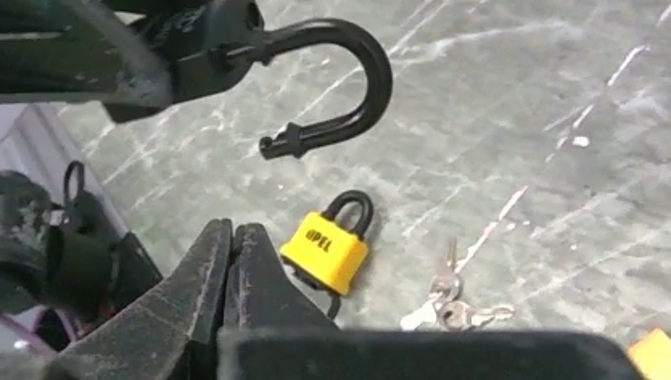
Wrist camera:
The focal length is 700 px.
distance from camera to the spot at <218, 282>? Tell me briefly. I'd estimate 104 millimeters.
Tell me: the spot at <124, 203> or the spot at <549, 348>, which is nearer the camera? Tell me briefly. The spot at <549, 348> is nearer.
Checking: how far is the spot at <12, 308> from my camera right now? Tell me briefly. I'd say 494 millimeters.
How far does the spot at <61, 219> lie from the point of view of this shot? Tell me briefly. Approximately 626 millimeters.
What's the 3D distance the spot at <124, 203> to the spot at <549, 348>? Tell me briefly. About 604 millimeters, straight-line.
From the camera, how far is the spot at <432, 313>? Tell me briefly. 412 millimeters.
